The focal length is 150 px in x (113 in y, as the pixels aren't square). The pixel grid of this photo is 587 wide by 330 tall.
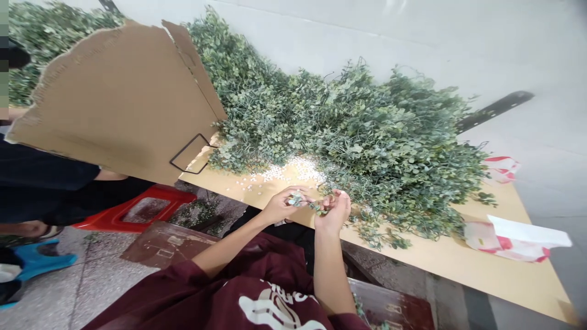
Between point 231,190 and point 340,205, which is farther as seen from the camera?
point 231,190

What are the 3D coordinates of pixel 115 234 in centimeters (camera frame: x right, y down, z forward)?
(-121.3, 65.4, 102.7)

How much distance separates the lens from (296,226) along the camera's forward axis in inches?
22.04

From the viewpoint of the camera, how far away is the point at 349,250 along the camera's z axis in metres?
1.02

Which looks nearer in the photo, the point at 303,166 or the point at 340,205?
the point at 340,205

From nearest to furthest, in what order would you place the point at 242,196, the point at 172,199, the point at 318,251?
the point at 318,251 → the point at 242,196 → the point at 172,199

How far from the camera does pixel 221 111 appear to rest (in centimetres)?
48.8

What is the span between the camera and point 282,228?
1.852 feet

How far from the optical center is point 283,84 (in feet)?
1.79

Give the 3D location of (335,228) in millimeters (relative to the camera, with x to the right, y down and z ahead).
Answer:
(109, 187, 325)

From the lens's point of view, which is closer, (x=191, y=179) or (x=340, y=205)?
(x=340, y=205)

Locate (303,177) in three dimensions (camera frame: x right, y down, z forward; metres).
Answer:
(0.056, 0.053, 0.494)

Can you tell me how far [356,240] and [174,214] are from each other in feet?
4.20

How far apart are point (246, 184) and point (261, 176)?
59 millimetres

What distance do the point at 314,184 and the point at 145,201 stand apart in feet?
4.82

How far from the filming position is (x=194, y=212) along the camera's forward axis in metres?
1.11

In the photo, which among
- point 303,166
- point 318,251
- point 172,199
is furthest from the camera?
point 172,199

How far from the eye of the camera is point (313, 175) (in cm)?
49.9

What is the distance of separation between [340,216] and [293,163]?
268 mm

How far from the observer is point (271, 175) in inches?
19.15

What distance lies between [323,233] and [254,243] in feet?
0.87

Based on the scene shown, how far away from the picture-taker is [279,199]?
34.1 cm

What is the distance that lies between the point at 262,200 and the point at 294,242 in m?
0.23
